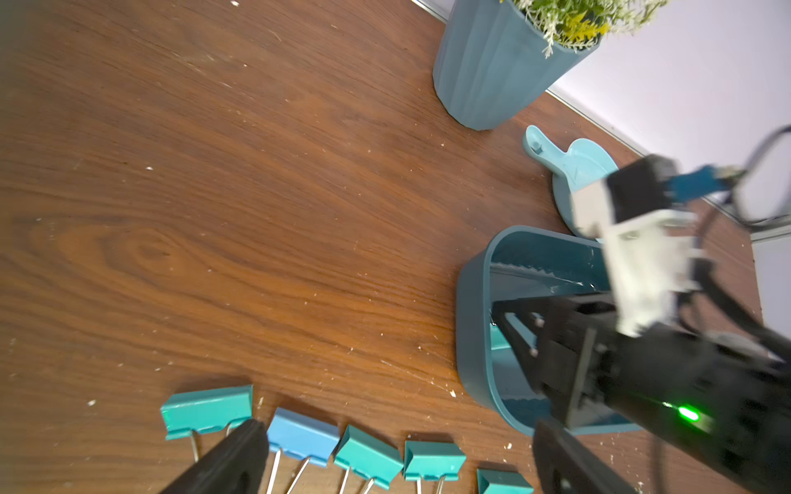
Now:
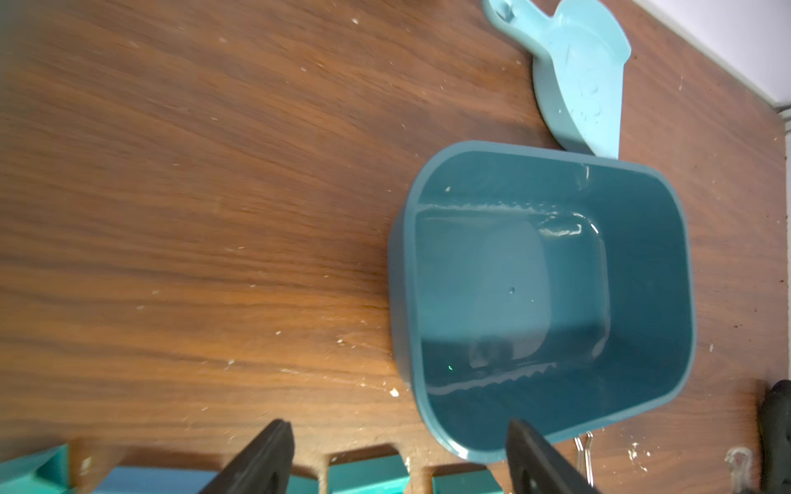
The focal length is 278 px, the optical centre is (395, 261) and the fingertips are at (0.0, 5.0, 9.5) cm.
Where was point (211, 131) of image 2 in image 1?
[357, 201]
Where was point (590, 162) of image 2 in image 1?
[593, 246]
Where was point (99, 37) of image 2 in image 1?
[307, 145]
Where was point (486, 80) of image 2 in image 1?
[520, 185]
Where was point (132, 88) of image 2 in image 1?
[319, 173]
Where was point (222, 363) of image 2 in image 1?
[346, 349]
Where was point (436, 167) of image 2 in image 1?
[501, 238]
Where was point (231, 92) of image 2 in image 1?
[370, 180]
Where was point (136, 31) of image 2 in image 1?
[326, 143]
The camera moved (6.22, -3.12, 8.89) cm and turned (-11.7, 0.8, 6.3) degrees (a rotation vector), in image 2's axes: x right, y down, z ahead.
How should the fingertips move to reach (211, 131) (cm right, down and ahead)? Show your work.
In image 1: (357, 201)
Lens distortion: small
Corrected for the turn = (357, 201) rotated by (11.7, -0.8, -6.3) degrees = (340, 143)
Disparity in x = 340 − 211 = 129 px
Pixels from centre = 340 − 395 = -55 px
Depth = (focal length × move right − pixels from centre × move ahead) / disparity = (278 × 6.22 − (-55) × 8.89) / 129 = (1729.16 − (-488.95)) / 129 = 2218.11 / 129 = 17.2 cm
Right of the camera ≈ -11.4 cm
Down from the camera ≈ -7.6 cm
Offset = (right, down, depth) − fingertips = (-11.4, -7.6, 17.2) − (0.0, 5.0, 9.5) = (-11.4, -12.6, 7.7) cm
Would closing now pinch that exact spot? no
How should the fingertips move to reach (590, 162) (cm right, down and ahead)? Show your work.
In image 1: (593, 246)
Lens distortion: small
Corrected for the turn = (593, 246) rotated by (11.7, -0.8, -6.3) degrees = (589, 166)
Disparity in y = 166 − 162 = 4 px, too small to triangulate
Depth ≈ 18.9 cm
Right of the camera ≈ 13.3 cm
Down from the camera ≈ -6.3 cm
Offset = (right, down, depth) − fingertips = (13.3, -6.3, 18.9) − (0.0, 5.0, 9.5) = (13.3, -11.3, 9.4) cm
Would closing now pinch that exact spot? no
